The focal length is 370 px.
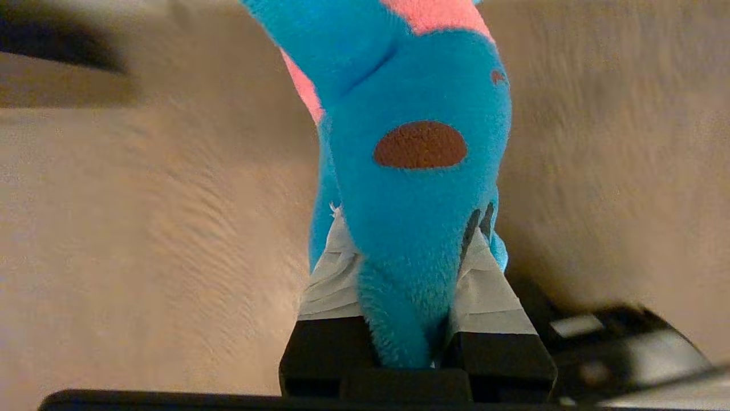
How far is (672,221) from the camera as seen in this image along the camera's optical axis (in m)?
0.746

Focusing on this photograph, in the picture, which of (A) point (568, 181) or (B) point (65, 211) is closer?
(B) point (65, 211)

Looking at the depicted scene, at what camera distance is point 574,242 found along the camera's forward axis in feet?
2.320

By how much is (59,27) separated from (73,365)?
19.49 inches

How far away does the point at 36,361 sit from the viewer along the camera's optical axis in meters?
0.566

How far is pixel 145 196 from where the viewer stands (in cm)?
53.0

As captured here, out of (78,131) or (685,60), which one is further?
(685,60)

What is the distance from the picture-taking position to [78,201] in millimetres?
514

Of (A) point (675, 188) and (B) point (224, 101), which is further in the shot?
(A) point (675, 188)

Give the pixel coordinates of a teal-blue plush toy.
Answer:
(410, 188)

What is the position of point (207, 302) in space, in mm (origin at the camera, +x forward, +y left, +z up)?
(593, 257, -147)

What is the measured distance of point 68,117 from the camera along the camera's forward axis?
0.483m

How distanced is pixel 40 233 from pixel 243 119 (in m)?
0.330

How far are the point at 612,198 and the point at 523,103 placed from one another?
0.276 m

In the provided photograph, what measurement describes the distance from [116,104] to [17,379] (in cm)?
46.0

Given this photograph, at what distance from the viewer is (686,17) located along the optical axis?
636 mm

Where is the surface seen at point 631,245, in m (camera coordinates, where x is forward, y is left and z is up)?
(0.741, -0.536, -0.070)

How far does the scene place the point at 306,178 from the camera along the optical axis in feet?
1.873
